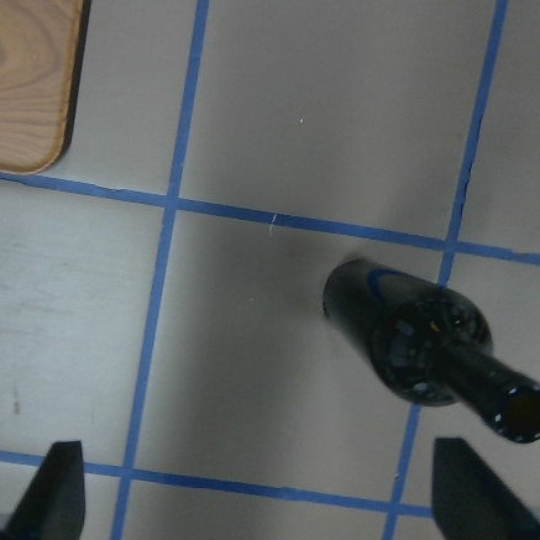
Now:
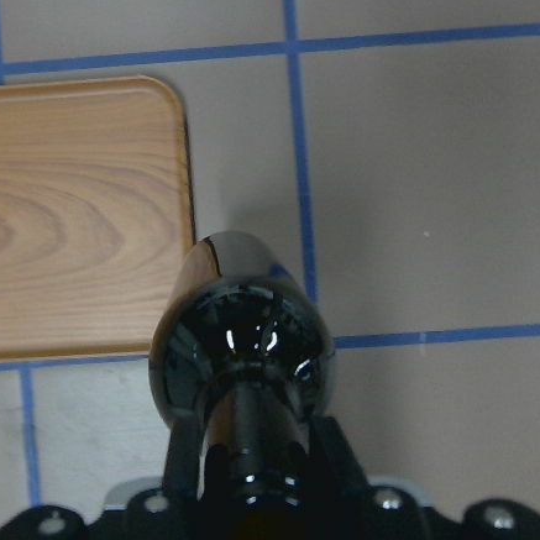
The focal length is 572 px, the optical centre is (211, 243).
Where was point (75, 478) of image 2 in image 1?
out of view
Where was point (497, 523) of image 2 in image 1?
on the gripper
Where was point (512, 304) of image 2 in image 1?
[363, 208]
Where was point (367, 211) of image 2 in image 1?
[250, 87]
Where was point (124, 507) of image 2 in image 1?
on the gripper
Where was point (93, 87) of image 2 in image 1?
out of view
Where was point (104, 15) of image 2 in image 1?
out of view
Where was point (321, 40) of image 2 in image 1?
out of view
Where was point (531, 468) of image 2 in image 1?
[345, 365]
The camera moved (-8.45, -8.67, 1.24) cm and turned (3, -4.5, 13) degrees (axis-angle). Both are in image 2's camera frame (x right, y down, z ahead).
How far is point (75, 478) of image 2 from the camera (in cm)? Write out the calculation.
Match in image 1: out of view, so can't triangulate
Depth by eye ≈ 47.9 cm
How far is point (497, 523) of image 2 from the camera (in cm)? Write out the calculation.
Match in image 1: it moves with the camera, so can't triangulate
Depth by eye ≈ 10.3 cm
